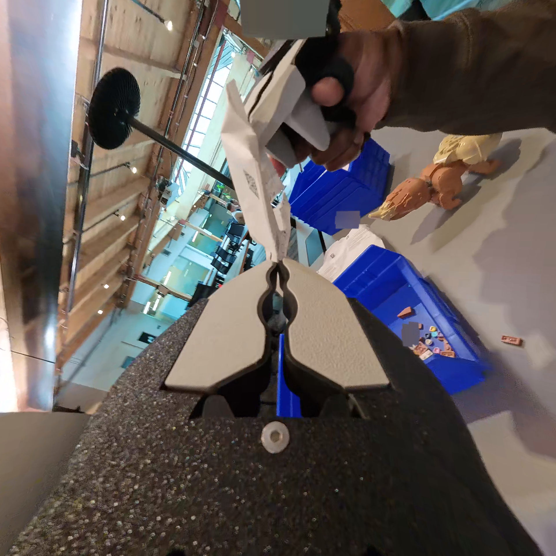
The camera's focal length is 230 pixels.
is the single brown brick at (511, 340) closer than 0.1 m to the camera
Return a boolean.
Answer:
false
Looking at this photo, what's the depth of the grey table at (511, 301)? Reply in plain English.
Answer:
Seen from the camera, the grey table at (511, 301) lies at a depth of 27.0 cm.
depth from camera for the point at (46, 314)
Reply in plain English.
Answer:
The estimated depth of the point at (46, 314) from the camera is 295.3 cm.
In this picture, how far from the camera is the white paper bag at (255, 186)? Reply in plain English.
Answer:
The white paper bag at (255, 186) sits 13.1 cm from the camera.
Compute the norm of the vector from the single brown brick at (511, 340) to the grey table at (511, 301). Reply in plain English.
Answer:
In the real scene, the single brown brick at (511, 340) and the grey table at (511, 301) are separated by 4.8 cm, point to point.
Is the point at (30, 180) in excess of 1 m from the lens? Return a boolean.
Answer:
true
